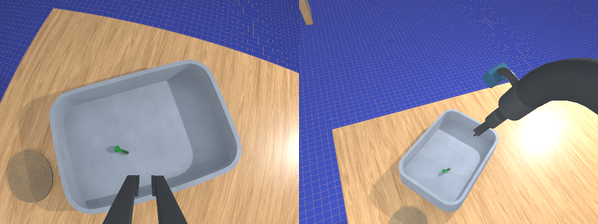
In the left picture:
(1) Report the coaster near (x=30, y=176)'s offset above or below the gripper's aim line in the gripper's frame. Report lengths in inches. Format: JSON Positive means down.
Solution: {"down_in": 3.2}
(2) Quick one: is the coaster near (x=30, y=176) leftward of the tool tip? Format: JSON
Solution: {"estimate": true}
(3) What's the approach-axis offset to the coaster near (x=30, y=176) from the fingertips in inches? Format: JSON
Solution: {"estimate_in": 7.3}
